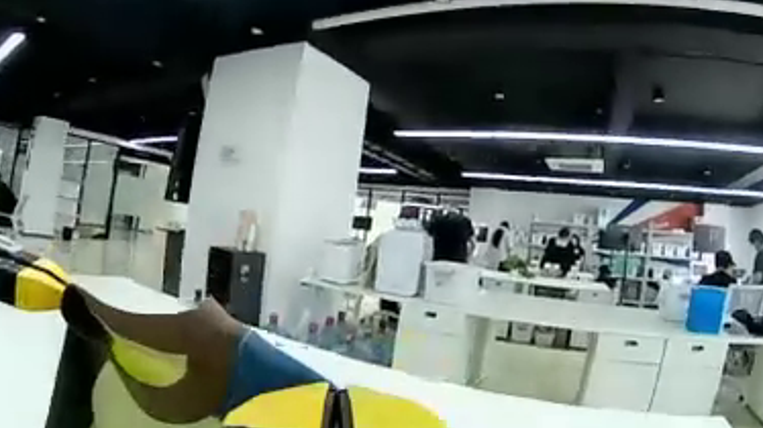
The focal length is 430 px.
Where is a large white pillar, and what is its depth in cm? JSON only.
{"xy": [282, 125], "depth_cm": 312.6}
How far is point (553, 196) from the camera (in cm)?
543.9
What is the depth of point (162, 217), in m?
4.825
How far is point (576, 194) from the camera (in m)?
5.268
